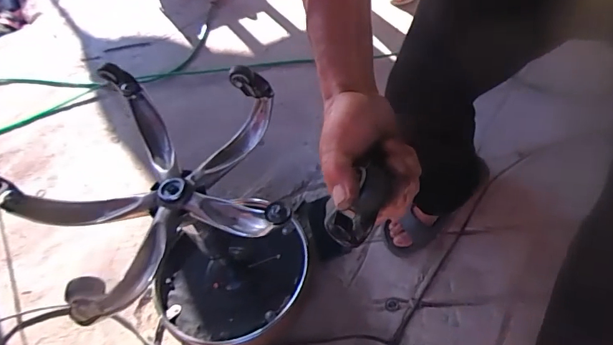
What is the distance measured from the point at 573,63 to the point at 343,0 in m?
0.772

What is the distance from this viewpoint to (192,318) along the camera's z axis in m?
0.912

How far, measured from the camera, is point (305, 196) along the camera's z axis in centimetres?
111.2

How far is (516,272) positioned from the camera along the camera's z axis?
85.9 cm

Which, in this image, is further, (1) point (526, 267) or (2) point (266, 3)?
(2) point (266, 3)

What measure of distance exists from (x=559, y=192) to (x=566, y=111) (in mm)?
184

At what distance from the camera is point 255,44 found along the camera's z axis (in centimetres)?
154.5

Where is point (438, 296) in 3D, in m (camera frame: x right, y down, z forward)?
(0.284, 0.263, 0.888)

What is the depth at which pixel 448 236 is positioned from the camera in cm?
93.5

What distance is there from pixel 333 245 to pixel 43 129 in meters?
1.052

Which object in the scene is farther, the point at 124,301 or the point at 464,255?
the point at 464,255

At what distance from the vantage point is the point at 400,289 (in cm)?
90.4

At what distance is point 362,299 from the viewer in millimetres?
917

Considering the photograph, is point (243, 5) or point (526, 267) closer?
point (526, 267)

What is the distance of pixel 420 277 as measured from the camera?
2.977 ft

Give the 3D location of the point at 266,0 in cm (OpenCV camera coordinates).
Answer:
(-14.0, -64.4, 163.0)

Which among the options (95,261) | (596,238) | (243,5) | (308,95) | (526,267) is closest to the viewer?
(596,238)

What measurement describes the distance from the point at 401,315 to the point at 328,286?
0.177 metres

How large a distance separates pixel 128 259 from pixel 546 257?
3.226 feet

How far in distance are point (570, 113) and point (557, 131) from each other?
0.161 ft

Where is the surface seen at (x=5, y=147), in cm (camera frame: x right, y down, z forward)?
(-95.8, -8.1, 151.3)

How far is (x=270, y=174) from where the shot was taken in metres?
1.173

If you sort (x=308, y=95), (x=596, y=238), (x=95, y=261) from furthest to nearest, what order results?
1. (x=308, y=95)
2. (x=95, y=261)
3. (x=596, y=238)
